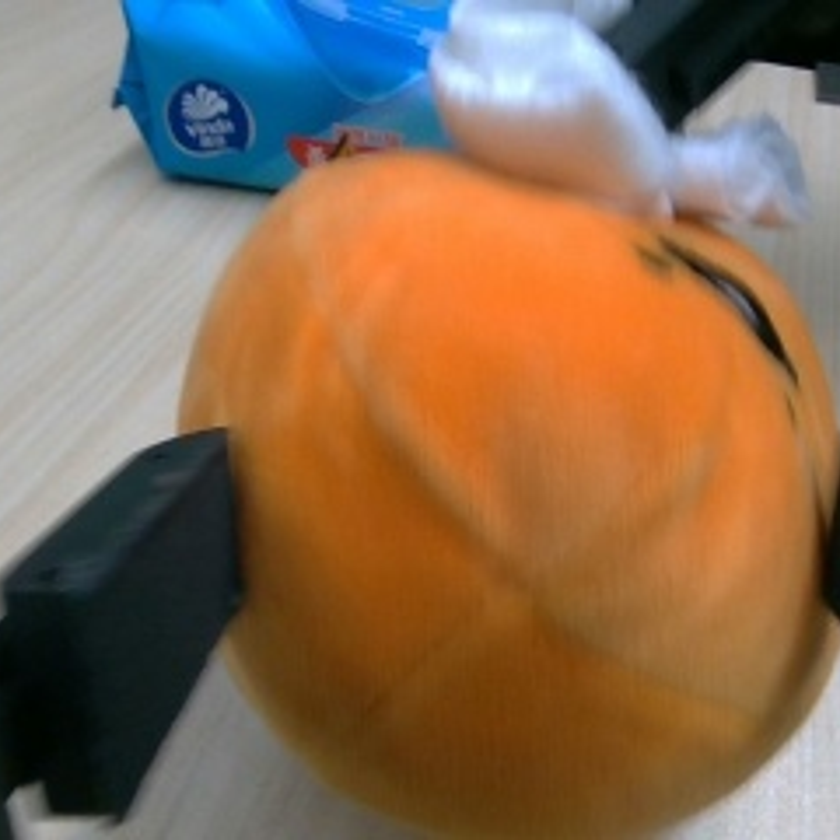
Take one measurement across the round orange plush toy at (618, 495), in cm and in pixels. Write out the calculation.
True size ~ 7.3 cm
Edges: (239, 495), (831, 495)
Size in the image = 831 - 239 = 592 px
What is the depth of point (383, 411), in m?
0.08
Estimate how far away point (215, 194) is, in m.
0.30
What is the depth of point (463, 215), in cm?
10.0
